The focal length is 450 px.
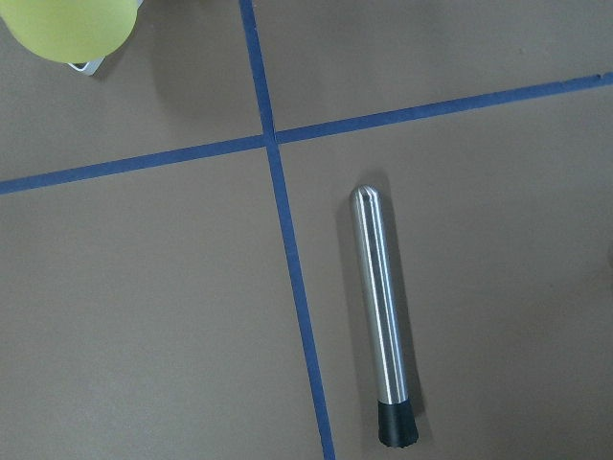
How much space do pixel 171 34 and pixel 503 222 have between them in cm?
29.9

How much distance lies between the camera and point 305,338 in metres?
0.367

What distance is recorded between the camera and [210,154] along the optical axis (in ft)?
1.149

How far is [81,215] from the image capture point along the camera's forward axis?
1.159 feet

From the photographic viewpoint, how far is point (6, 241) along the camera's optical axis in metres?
0.354

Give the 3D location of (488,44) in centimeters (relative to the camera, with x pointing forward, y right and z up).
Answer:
(34.5, 14.1, 14.6)

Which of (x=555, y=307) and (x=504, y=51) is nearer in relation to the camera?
(x=504, y=51)

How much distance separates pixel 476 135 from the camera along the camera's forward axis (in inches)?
13.88

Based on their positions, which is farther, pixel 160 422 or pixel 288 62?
pixel 160 422

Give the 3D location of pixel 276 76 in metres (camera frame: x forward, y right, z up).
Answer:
(0.345, -0.024, 0.121)

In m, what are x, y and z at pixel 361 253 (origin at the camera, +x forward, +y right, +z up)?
(0.350, 0.043, -0.016)

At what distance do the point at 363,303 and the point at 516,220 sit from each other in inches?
5.54

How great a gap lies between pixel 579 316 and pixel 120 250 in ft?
1.250

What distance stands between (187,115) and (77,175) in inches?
3.91

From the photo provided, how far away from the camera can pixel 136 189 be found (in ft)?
1.155

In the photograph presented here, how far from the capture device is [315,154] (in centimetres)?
35.2

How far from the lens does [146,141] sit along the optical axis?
0.348 metres

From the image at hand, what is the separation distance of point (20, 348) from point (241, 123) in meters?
0.258

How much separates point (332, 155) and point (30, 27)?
21.0cm

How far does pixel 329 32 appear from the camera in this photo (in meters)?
0.342
